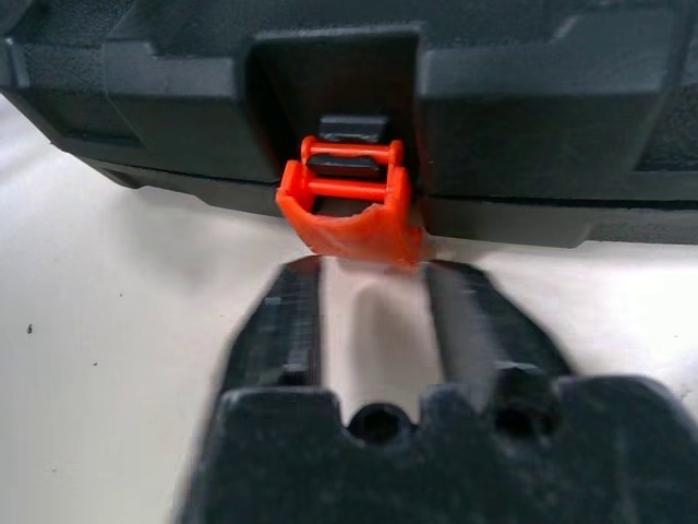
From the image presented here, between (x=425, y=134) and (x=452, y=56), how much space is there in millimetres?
14

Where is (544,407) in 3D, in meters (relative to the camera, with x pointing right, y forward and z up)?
(0.028, 0.061, -0.021)

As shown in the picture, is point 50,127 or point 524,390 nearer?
point 524,390

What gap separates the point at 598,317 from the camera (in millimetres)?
99

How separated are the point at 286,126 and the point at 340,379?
6.1 centimetres

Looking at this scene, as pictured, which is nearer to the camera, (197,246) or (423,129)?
(423,129)

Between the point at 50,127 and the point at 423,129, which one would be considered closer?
the point at 423,129

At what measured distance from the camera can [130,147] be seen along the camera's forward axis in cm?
11.3

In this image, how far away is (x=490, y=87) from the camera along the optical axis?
2.48 inches

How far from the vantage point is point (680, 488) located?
4.8cm

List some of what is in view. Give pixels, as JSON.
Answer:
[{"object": "orange latch", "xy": [346, 213]}]

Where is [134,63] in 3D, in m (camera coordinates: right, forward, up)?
(-0.041, 0.082, 0.037)

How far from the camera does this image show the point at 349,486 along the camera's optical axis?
50 millimetres

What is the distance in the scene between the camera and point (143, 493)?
0.104 meters

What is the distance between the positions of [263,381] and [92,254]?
109mm

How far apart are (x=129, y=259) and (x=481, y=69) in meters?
0.121

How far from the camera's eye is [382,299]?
0.369 ft

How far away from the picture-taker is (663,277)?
3.85 inches
